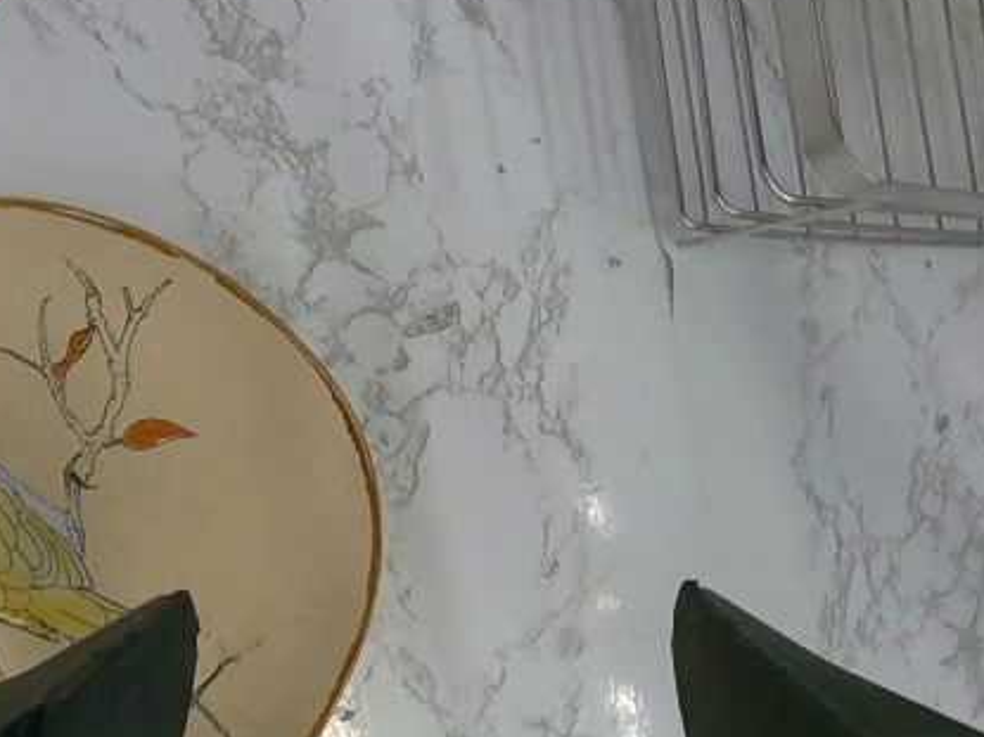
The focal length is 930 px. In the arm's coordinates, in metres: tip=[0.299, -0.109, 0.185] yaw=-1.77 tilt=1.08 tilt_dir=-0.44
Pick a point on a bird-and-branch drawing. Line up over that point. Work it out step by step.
Bird-and-branch drawing: pixel (3, 548)
Going straight down, the gripper lands at: (227, 626)
Gap right in the image ≈ -0.067 m
Gap up in the image ≈ 0.022 m
Image right, in the arm's axes = (cos(yaw), sin(yaw)) = (cos(-1.77), sin(-1.77)) = (-0.198, -0.980)
Image up, in the arm's axes = (-sin(yaw), cos(yaw)) = (0.980, -0.198)
Move = gap right * image right + gap up * image up = -0.067 * (-0.198, -0.980) + 0.022 * (0.980, -0.198) = (0.035, 0.061) m
Goal = tip + move = (0.299, -0.109) + (0.035, 0.061) = (0.334, -0.048) m
Distance to move = sqrt(0.035^2 + 0.061^2) = 0.070 m
Lined up before the move (within 0.02 m)? 0.070 >= 0.02, so no
